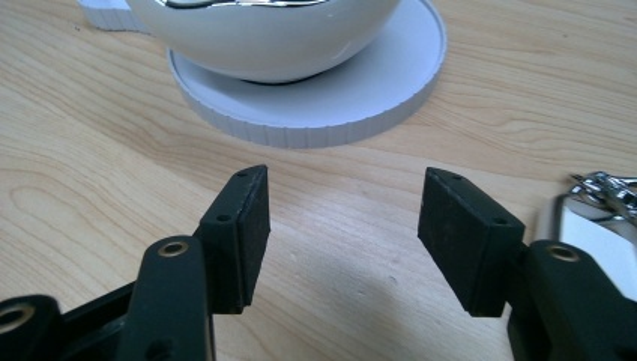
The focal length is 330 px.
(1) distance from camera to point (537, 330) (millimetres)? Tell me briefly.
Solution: Around 62 mm.
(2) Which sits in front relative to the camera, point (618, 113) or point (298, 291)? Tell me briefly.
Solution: Pretty sure it's point (298, 291).
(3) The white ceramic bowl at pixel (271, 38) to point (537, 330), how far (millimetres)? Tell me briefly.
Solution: About 117 mm, straight-line.
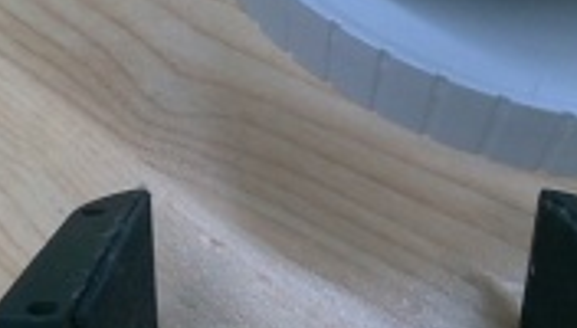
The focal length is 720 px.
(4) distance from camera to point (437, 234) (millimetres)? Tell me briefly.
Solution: Around 114 mm.
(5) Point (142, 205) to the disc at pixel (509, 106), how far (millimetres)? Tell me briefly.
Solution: About 59 mm, straight-line.
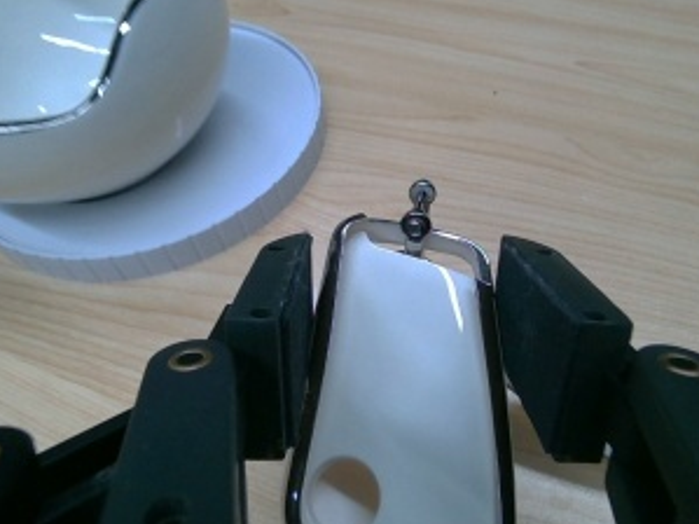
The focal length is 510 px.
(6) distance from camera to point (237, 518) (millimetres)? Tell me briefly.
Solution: Around 48 mm.
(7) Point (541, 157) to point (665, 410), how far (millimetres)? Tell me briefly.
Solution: About 186 mm, straight-line.
